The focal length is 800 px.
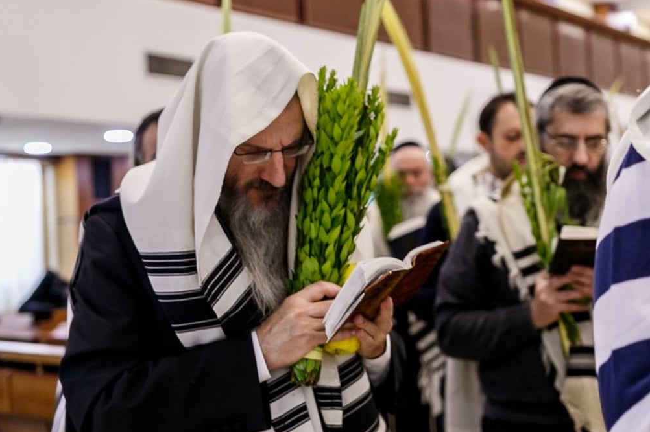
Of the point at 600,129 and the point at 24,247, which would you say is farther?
the point at 24,247

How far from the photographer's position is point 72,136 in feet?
32.3

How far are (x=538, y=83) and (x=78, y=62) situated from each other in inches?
346

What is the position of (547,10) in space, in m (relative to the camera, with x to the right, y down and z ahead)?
(3.90, -3.61, 14.12)

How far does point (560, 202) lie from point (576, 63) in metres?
13.6

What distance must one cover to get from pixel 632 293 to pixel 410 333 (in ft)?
8.98

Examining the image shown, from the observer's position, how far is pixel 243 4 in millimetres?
9205

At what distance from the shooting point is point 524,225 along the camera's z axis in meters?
2.44

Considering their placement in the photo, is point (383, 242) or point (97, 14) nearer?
point (383, 242)

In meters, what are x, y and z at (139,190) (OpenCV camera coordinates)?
(-0.38, -0.05, 1.64)

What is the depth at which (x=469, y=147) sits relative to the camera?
1345cm

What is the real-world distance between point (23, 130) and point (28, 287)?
16.4 feet

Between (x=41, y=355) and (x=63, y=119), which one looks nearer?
(x=41, y=355)

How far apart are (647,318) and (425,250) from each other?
53 centimetres

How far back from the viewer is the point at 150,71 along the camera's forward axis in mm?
8174

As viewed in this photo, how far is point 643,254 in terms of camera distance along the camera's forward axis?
1.03 metres

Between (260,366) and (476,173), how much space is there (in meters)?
3.14

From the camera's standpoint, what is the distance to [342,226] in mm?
1580

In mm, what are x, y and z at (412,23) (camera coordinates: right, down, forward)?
(1282, -2812, 11711)

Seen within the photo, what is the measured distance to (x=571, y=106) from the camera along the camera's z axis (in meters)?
2.34

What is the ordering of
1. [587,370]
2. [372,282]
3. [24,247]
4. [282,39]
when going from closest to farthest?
1. [372,282]
2. [587,370]
3. [282,39]
4. [24,247]

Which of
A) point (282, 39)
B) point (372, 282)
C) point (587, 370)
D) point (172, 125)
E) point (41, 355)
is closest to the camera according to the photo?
point (372, 282)

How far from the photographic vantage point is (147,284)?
1603 millimetres
